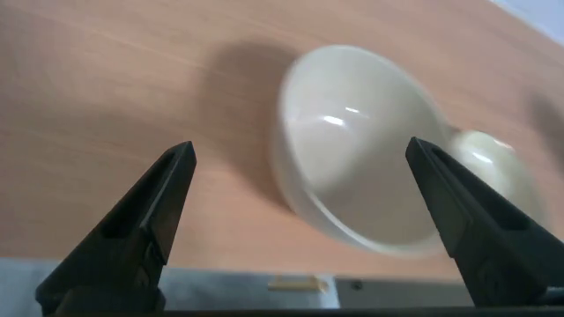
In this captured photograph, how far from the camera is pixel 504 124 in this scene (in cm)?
41.8

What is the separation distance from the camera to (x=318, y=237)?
0.663ft

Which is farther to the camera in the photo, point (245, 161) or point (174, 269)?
point (245, 161)

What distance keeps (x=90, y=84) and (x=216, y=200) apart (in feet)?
0.341

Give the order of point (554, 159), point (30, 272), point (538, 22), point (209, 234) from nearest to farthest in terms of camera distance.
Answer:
point (30, 272) → point (209, 234) → point (554, 159) → point (538, 22)

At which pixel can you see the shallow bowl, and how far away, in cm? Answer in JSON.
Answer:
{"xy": [489, 163], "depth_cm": 33.0}

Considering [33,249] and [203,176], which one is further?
[203,176]

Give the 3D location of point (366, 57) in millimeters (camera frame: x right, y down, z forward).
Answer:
(60, -73, 199)

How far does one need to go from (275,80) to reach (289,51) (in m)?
0.043

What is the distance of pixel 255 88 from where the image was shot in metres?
0.230

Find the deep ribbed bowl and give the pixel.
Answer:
(361, 158)

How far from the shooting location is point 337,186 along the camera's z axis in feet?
0.718

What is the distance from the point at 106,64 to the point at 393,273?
0.250 metres

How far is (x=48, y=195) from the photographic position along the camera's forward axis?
14.3cm

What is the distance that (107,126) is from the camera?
169 mm

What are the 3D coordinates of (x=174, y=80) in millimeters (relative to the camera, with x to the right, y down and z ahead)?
(-73, -57, 201)

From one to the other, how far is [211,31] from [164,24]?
0.036m

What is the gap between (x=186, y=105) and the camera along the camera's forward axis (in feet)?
0.649

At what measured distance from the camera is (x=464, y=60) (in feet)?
1.473
